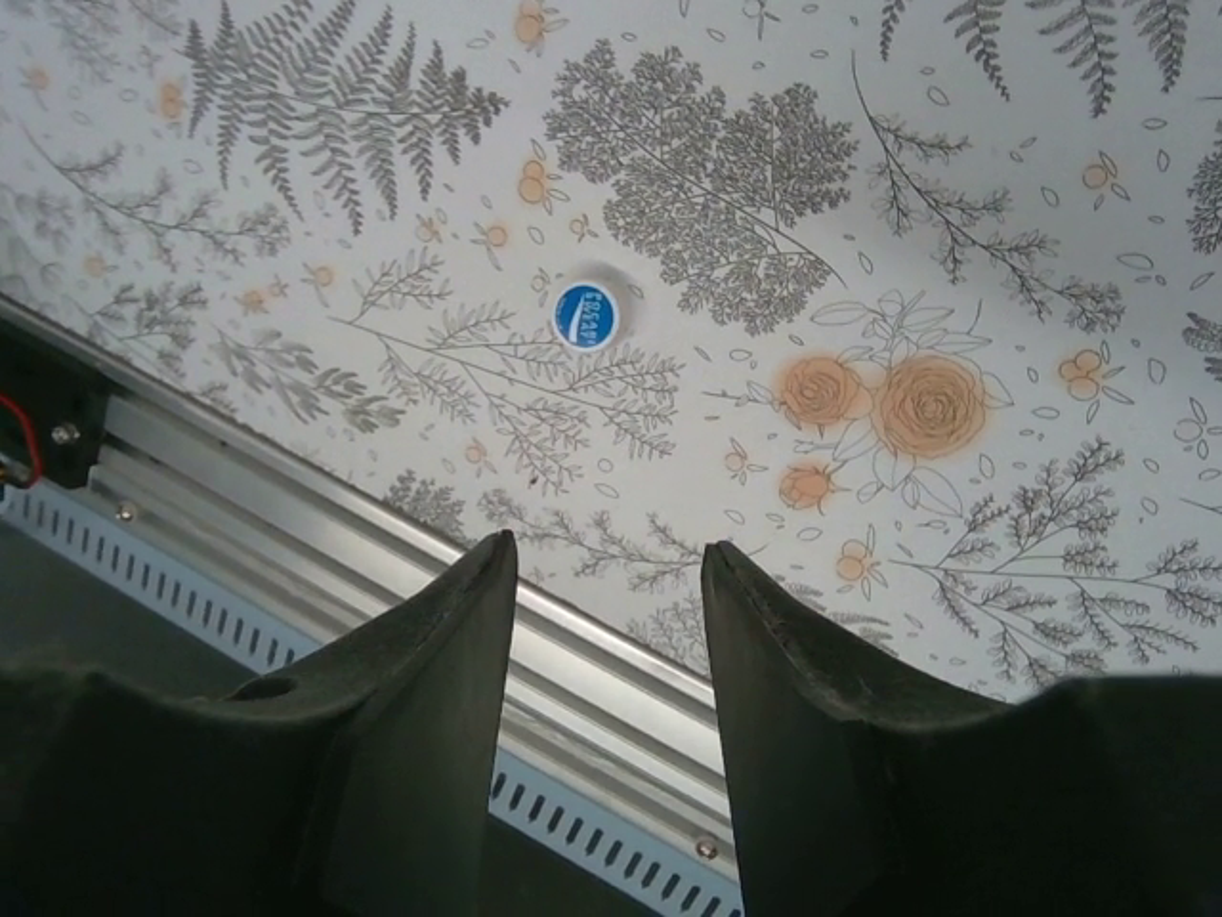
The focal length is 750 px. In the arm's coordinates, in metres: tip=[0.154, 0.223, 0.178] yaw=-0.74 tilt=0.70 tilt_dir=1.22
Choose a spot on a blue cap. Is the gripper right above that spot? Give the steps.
Blue cap: pixel (592, 318)
Where the gripper would land: (736, 412)
Gap right in the image ≈ -0.056 m
Gap up in the image ≈ 0.037 m
Image right, in the arm's axes = (cos(yaw), sin(yaw)) = (cos(-0.74), sin(-0.74)) = (0.738, -0.674)
Image up, in the arm's axes = (-sin(yaw), cos(yaw)) = (0.674, 0.738)
Move = gap right * image right + gap up * image up = -0.056 * (0.738, -0.674) + 0.037 * (0.674, 0.738) = (-0.016, 0.065) m
Goal = tip + move = (0.154, 0.223) + (-0.016, 0.065) = (0.138, 0.288) m
Length of the move = sqrt((-0.016)^2 + 0.065^2) = 0.067 m
Lined up (within 0.02 m)? 0.067 >= 0.02, so no
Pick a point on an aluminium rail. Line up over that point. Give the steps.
Aluminium rail: pixel (382, 553)
Where the gripper would land: (736, 412)
Gap right in the image ≈ -0.171 m
Gap up in the image ≈ -0.081 m
Image right, in the arm's axes = (cos(yaw), sin(yaw)) = (cos(-0.74), sin(-0.74)) = (0.738, -0.674)
Image up, in the arm's axes = (-sin(yaw), cos(yaw)) = (0.674, 0.738)
Move = gap right * image right + gap up * image up = -0.171 * (0.738, -0.674) + (-0.081) * (0.674, 0.738) = (-0.181, 0.055) m
Goal = tip + move = (0.154, 0.223) + (-0.181, 0.055) = (-0.027, 0.278) m
Length of the move = sqrt((-0.181)^2 + 0.055^2) = 0.189 m
Lined up before the move (within 0.02 m)? 0.189 >= 0.02, so no
